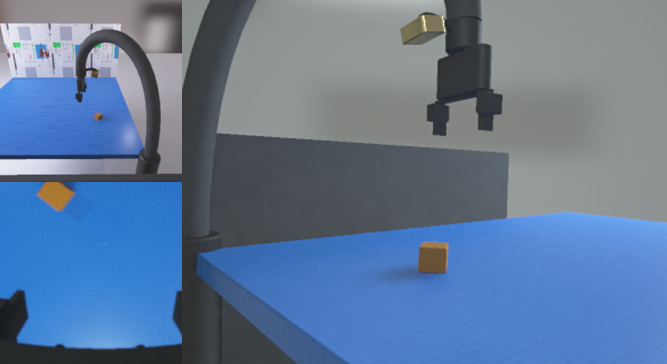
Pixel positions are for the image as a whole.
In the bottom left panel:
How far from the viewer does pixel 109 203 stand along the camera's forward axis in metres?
0.282

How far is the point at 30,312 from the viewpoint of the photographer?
13.77 inches

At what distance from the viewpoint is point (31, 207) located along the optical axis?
290mm

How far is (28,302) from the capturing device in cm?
34.3

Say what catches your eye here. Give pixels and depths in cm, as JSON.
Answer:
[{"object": "block", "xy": [56, 193], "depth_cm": 25.2}]

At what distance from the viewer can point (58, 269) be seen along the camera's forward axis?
0.319 m

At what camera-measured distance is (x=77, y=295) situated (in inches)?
13.09

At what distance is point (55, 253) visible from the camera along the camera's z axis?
0.311 meters

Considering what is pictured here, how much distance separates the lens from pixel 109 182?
27.2 cm
